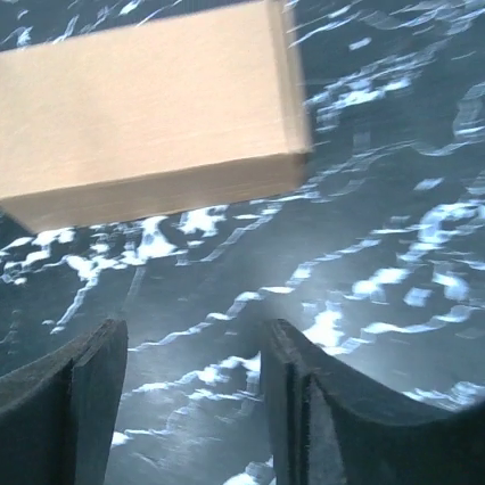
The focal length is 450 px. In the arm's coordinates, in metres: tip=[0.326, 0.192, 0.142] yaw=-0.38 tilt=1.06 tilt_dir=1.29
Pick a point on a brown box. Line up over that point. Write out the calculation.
Brown box: pixel (172, 114)
Spot straight below the gripper: (233, 339)
Offset right in the image ≈ -0.025 m
Offset up in the image ≈ 0.120 m
Image right, in the arm's axes = (cos(yaw), sin(yaw)) = (cos(-0.38), sin(-0.38)) = (0.929, -0.371)
Image up, in the arm's axes = (-sin(yaw), cos(yaw)) = (0.371, 0.929)
Move = offset right × image right + offset up × image up = -0.025 × (0.929, -0.371) + 0.120 × (0.371, 0.929) = (0.021, 0.121) m
Target = tip + move = (0.326, 0.192) + (0.021, 0.121) = (0.347, 0.313) m
Length of the move = √(0.021² + 0.121²) = 0.123 m
Already lined up (within 0.02 m)? 0.123 ≥ 0.02, so no
